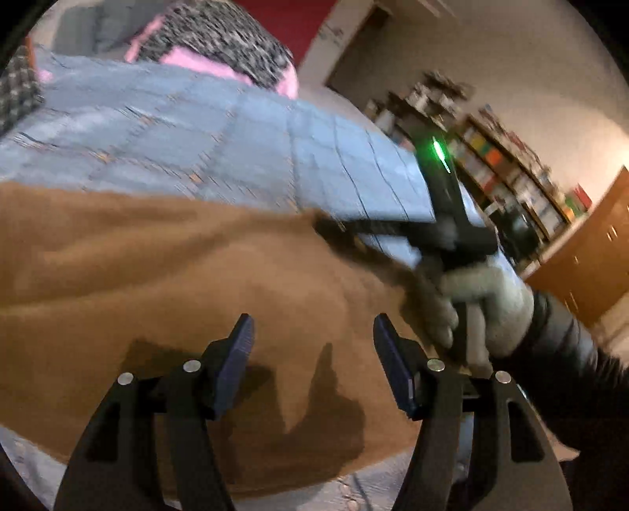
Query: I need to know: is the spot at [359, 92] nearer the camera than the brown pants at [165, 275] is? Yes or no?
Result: no
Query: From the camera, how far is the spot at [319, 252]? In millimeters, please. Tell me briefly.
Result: The spot at [319, 252] is at a depth of 249 millimeters.
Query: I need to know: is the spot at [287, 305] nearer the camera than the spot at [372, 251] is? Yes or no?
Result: yes
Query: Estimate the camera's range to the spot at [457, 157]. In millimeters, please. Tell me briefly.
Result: Measured from the camera, the spot at [457, 157] is 2312 millimeters away.
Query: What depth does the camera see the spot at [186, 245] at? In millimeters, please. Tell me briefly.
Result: The spot at [186, 245] is at a depth of 177 millimeters.
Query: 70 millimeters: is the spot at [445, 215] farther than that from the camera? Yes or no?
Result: yes
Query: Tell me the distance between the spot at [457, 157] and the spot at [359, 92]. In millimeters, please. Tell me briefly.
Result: Taking depth into account, the spot at [457, 157] and the spot at [359, 92] are 2635 millimeters apart.
